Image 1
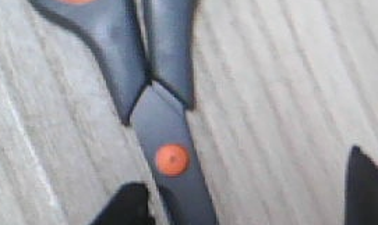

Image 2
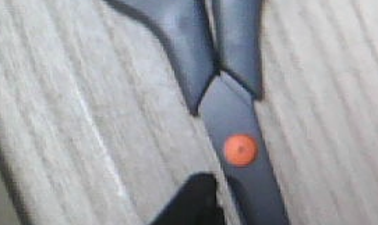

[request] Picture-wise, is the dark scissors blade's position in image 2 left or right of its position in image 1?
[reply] Right
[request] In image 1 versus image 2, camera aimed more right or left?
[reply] Right
